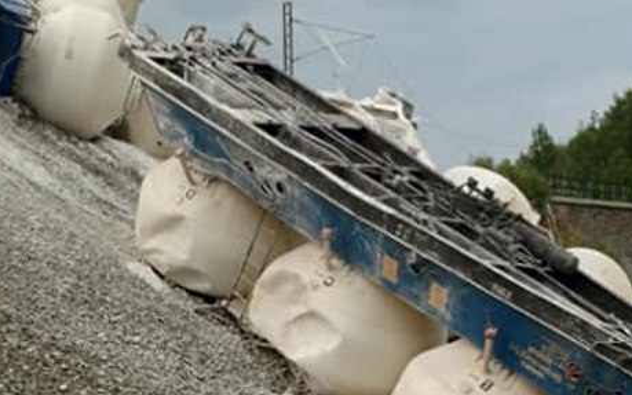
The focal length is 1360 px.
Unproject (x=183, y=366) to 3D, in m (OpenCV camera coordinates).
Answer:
(-0.87, 1.11, 8.97)

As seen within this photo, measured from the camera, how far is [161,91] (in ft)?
37.4

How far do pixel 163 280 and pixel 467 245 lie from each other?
2939mm

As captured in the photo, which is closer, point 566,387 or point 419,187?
point 566,387

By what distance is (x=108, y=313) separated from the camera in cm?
932

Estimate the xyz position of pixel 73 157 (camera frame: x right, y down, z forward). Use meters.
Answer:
(-2.75, -0.45, 15.62)

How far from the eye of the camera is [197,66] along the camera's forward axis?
1251cm

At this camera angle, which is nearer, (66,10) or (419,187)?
(419,187)

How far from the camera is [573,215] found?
1710 inches

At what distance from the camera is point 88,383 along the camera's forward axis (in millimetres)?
7571

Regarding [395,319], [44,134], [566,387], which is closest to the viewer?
[566,387]

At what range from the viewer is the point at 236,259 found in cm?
1067

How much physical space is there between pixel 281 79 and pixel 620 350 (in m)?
6.44

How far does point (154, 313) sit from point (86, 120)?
22.6 ft

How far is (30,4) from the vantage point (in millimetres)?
16279

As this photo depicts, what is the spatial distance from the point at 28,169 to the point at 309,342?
207 inches

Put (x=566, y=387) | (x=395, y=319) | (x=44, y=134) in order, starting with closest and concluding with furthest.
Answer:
(x=566, y=387), (x=395, y=319), (x=44, y=134)

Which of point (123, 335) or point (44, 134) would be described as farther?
point (44, 134)

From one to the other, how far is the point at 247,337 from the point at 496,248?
210 cm

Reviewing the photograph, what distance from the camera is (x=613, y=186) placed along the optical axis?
4956 centimetres

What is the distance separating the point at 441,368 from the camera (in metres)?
8.31

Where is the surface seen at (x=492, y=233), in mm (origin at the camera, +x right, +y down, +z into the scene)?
(1254, 255, 9633)

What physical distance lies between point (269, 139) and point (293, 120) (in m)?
1.19
